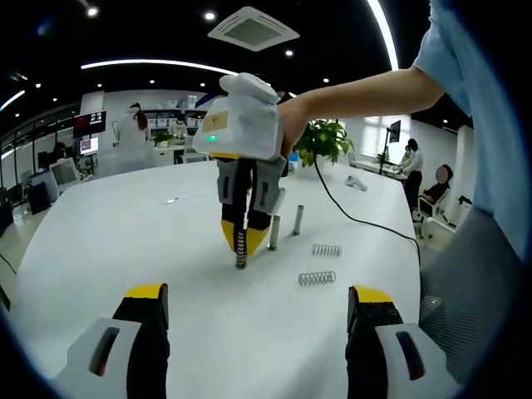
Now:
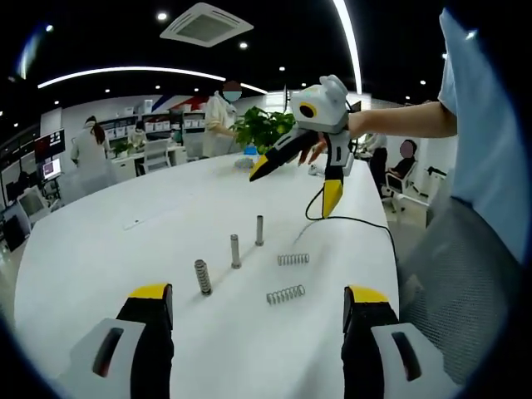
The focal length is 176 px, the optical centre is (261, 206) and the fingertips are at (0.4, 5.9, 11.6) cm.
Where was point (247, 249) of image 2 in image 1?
[284, 236]
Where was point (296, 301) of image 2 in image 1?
[325, 286]
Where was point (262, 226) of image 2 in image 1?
[301, 216]
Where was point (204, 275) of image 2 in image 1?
[244, 247]
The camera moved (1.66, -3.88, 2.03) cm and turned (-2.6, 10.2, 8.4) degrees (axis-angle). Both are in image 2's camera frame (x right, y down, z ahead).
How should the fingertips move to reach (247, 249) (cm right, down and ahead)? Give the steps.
In image 1: (284, 236)
Lens distortion: small
Corrected for the turn = (284, 236) rotated by (2.6, -10.2, -8.4) degrees = (256, 226)
Shift in y = 226 - 249 = -23 px
Pixels from centre = 226 - 206 = 20 px
Depth = (focal length × move down - pixels from centre × move ahead) / shift = (176 × (-3.88) - 20 × 2.03) / (-23) = (-682.88 - 40.6) / (-23) = -723.48 / (-23) = 31.5 cm
Right of the camera ≈ -2.6 cm
Down from the camera ≈ 7.9 cm
From the fingertips = (right, down, depth) - fingertips = (-2.6, 7.9, 31.5) - (0.4, 5.9, 11.6) = (-3.0, 2.0, 19.9) cm
Between the fingers? no
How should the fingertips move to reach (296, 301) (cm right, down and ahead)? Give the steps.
In image 1: (325, 286)
Lens distortion: too large to triangulate
Depth ≈ 20.7 cm
Right of the camera ≈ 4.6 cm
Down from the camera ≈ 12.6 cm
From the fingertips = (right, down, depth) - fingertips = (4.6, 12.6, 20.7) - (0.4, 5.9, 11.6) = (4.2, 6.7, 9.1) cm
Between the fingers? no
